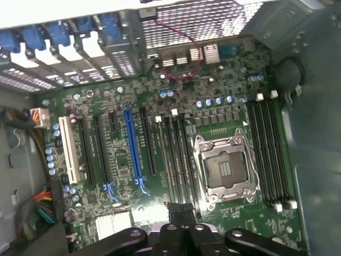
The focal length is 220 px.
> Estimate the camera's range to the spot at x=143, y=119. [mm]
The camera is separated from the spot at x=143, y=119 by 289 millimeters.
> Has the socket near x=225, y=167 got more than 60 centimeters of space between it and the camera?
no
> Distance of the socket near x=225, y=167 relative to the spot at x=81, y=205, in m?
Going straight from the spot at x=81, y=205 to the socket near x=225, y=167 covers 0.202 meters.
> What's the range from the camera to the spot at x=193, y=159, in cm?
The spot at x=193, y=159 sits 29.8 centimeters from the camera.
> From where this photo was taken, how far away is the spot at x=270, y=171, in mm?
Relative to the camera, the spot at x=270, y=171 sits at a depth of 301 millimeters.
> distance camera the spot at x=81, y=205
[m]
The spot at x=81, y=205 sits 0.292 meters from the camera.
